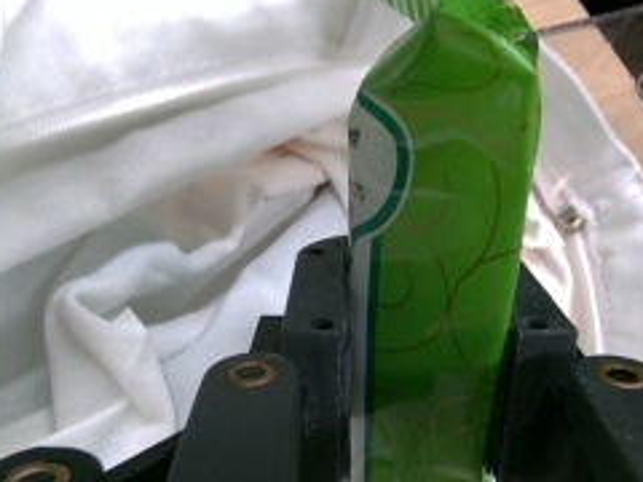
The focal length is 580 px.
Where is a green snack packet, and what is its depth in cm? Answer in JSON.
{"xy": [446, 111], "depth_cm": 7.0}
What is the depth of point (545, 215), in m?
0.217
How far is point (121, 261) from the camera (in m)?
0.168
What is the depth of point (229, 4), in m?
0.154
